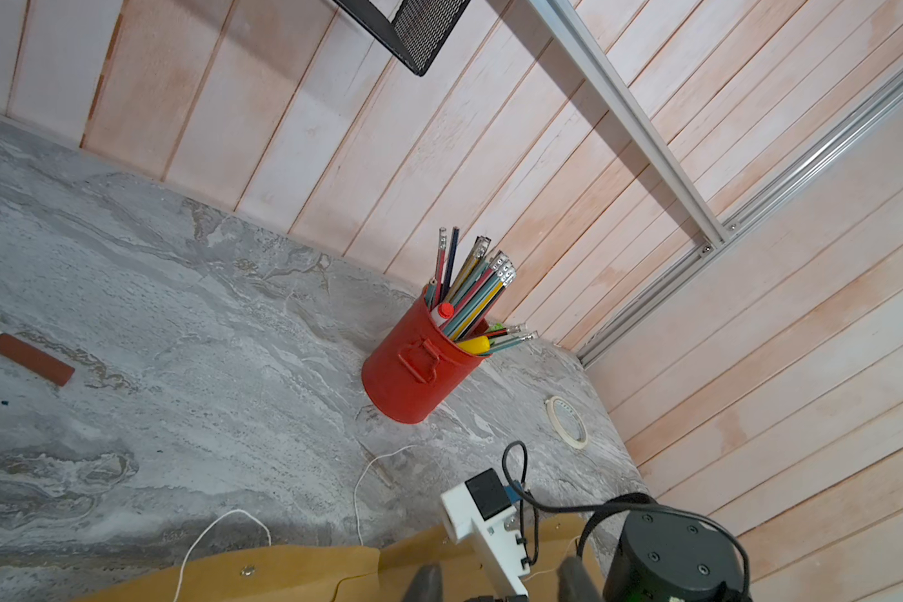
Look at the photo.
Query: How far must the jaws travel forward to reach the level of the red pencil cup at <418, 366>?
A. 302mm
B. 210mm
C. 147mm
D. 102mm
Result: A
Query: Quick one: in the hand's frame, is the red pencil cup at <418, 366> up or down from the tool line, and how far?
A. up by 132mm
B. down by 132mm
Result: B
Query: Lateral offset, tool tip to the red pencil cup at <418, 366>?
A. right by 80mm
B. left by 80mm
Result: B
